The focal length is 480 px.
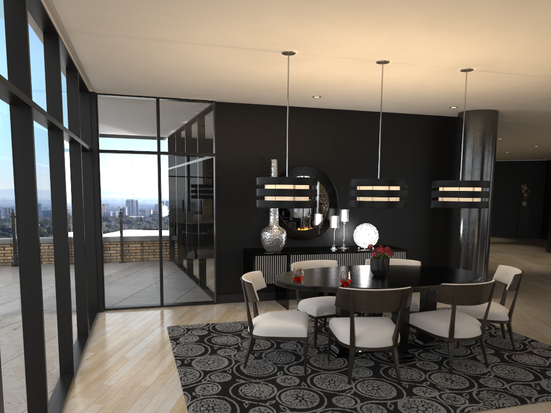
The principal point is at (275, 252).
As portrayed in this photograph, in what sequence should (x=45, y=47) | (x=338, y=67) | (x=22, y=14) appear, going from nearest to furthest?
1. (x=22, y=14)
2. (x=45, y=47)
3. (x=338, y=67)

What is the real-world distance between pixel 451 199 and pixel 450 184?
16cm

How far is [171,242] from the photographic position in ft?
20.8

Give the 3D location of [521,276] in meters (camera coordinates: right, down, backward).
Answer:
(2.37, 0.24, -4.57)

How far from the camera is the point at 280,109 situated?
655cm

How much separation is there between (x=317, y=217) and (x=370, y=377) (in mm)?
3299

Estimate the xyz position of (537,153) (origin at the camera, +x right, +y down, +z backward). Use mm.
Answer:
(7613, -2865, -13814)

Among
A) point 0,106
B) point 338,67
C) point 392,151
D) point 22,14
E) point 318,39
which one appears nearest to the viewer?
point 0,106

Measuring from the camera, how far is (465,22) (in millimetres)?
3302

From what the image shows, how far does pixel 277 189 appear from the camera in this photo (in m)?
3.96

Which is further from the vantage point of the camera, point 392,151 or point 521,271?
point 392,151

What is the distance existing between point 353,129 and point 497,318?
136 inches

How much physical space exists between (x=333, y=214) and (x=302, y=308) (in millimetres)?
2401

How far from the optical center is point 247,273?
4379 mm

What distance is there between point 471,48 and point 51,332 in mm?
3933

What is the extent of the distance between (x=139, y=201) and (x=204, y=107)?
4.94 feet

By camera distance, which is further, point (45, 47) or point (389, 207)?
point (389, 207)

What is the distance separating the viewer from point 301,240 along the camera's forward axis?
684 cm

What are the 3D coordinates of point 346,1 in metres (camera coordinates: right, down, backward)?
(0.44, -1.56, -2.97)

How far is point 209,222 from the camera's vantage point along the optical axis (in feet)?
21.2

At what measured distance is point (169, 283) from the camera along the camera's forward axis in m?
6.40

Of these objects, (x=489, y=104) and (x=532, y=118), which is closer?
(x=489, y=104)

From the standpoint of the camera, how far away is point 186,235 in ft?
21.0
